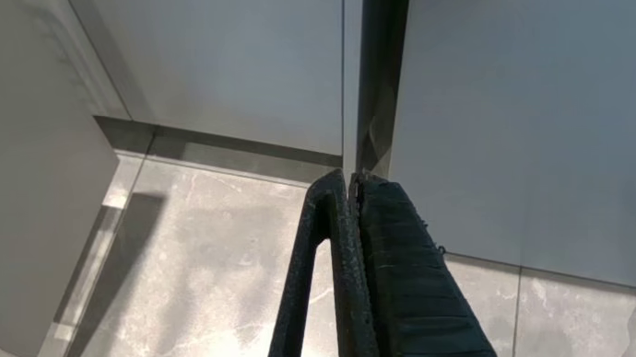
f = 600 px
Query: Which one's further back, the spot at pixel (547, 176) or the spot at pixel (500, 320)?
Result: The spot at pixel (500, 320).
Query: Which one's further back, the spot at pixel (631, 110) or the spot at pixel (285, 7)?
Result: The spot at pixel (285, 7).
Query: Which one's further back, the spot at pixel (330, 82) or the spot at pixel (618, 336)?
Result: The spot at pixel (618, 336).
